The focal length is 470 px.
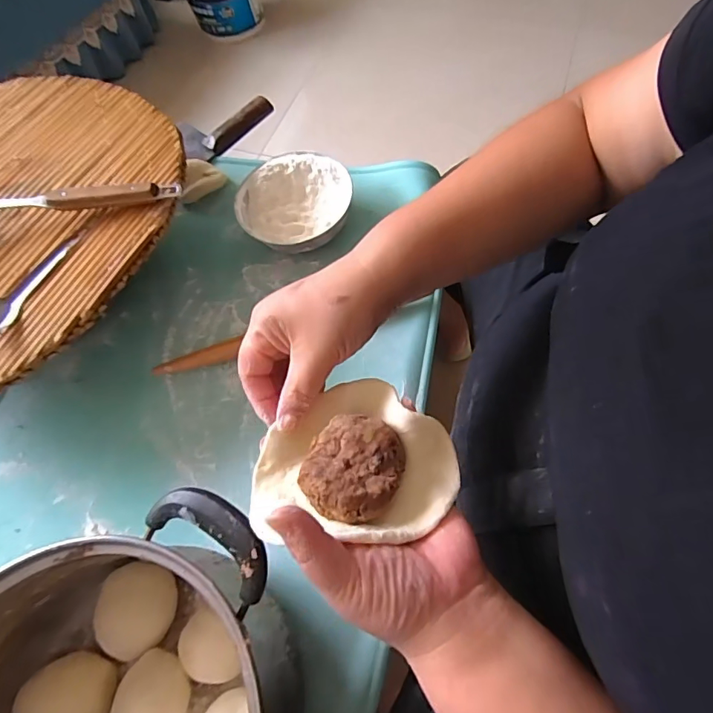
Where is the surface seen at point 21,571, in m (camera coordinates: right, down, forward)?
(-0.226, 0.142, 0.373)

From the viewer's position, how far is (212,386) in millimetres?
561

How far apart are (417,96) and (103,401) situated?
166.5 cm

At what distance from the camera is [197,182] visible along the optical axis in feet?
2.138

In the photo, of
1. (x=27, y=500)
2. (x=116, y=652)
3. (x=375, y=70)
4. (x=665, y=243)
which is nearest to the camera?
(x=665, y=243)

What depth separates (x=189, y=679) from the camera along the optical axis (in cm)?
44.7

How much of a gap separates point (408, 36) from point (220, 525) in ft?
6.213

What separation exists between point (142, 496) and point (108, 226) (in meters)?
0.280

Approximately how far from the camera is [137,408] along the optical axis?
0.570 metres

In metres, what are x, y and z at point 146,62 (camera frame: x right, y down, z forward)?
(-0.740, -1.064, 1.632)

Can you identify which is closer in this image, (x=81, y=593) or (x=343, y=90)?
(x=81, y=593)

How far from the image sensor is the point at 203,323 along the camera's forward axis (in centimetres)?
59.0

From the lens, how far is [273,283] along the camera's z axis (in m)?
0.592

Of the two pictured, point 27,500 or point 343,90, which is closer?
point 27,500

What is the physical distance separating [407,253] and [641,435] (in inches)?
6.20

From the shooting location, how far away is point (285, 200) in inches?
23.94

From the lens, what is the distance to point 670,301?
18.0 cm

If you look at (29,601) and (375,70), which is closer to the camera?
(29,601)

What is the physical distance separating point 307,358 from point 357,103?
1.730 meters

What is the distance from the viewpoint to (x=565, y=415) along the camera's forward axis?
230 mm

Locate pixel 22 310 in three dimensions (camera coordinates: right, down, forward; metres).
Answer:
(-0.310, -0.049, 0.477)

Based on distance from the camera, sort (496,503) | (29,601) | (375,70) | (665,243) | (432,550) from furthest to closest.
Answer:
1. (375,70)
2. (29,601)
3. (496,503)
4. (432,550)
5. (665,243)

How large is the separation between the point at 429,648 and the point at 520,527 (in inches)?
3.65
